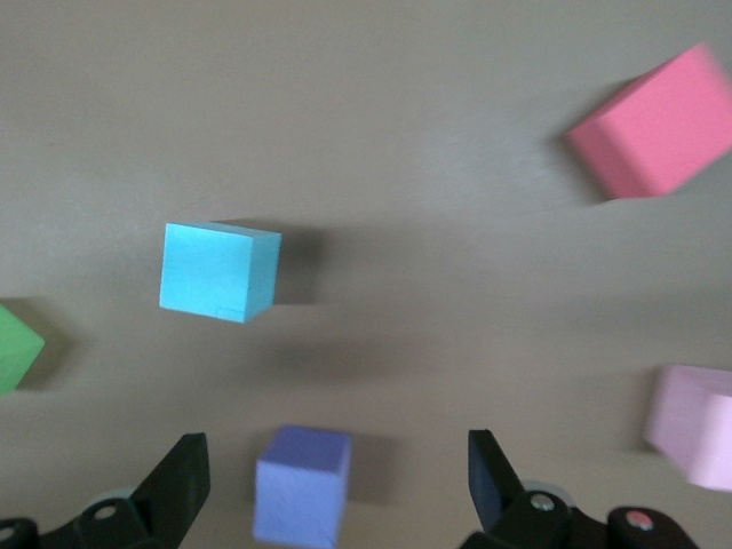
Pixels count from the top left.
To face the light blue block at (x=303, y=468) head-on, the arm should shift in its camera frame down.
The separation between the fingertips and the purple block at (x=690, y=426) measures 0.260 meters.
The green cube sits 0.346 meters from the gripper's fingertips.
From the hand's current position, the light blue block at (x=303, y=468) is to the left.
